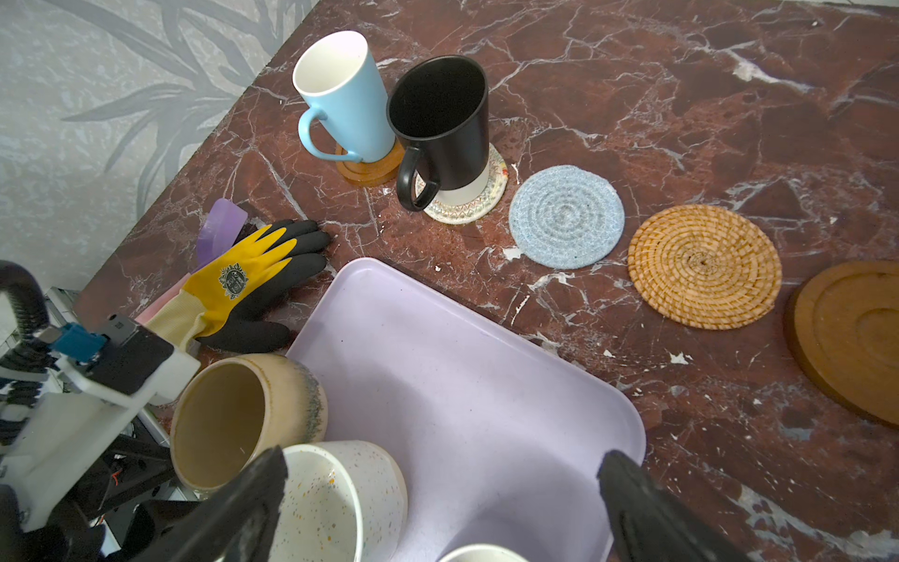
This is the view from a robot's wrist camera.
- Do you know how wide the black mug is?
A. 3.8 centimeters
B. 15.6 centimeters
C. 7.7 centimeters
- C. 7.7 centimeters
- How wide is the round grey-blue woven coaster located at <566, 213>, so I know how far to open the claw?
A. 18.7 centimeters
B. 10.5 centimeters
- B. 10.5 centimeters
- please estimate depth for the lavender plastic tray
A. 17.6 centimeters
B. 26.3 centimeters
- B. 26.3 centimeters
